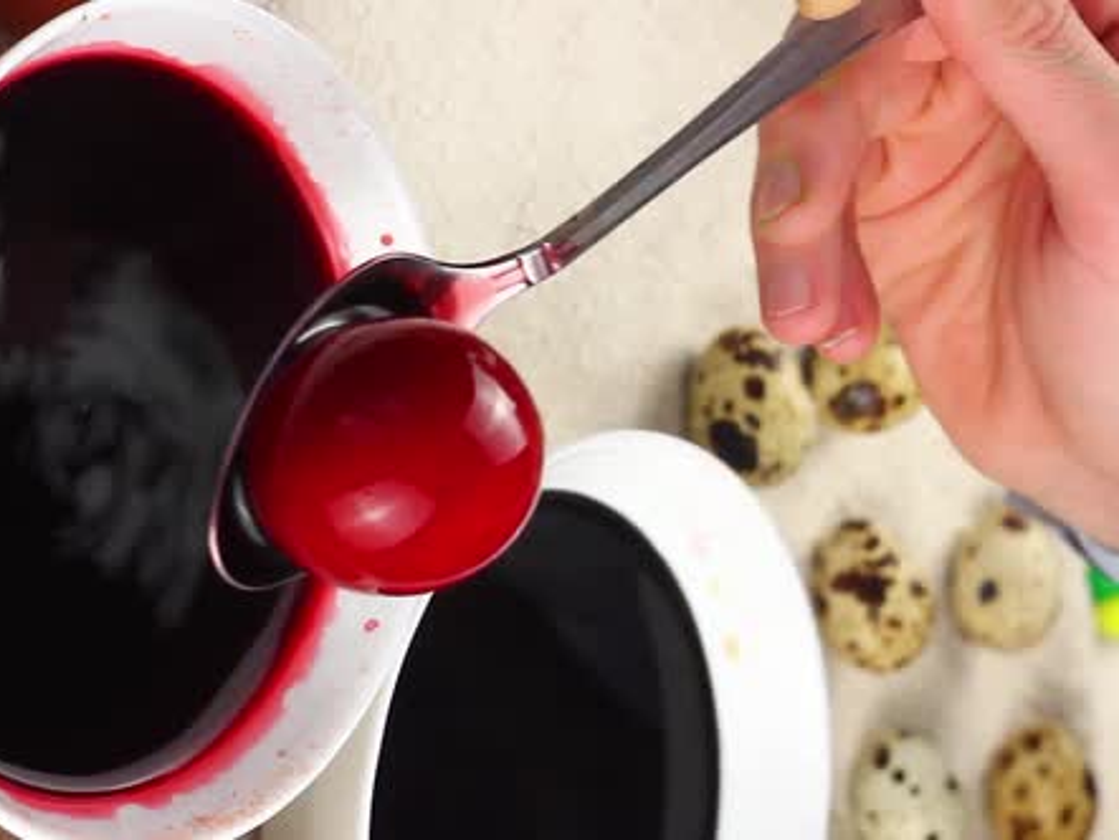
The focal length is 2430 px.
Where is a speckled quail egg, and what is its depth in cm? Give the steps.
Location: (750, 406)
Endpoints: (722, 332), (781, 481)
Size in pixels = √((781 - 722)² + (481 - 332)²) = 160 px
Actual size ≈ 3.3 cm
Distance from the camera = focal length · actual size / size in pixels = 2430 · 3.3 / 160 = 50.1 cm
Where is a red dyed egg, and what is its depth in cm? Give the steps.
Location: (396, 456)
Endpoints: (249, 487), (540, 426)
Size in pixels = √((540 - 249)² + (487 - 426)²) = 297 px
Actual size ≈ 4.7 cm
Distance from the camera = focal length · actual size / size in pixels = 2430 · 4.7 / 297 = 38.5 cm
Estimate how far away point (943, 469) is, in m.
0.536
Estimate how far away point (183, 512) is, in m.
0.427
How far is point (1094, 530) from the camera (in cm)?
50.0
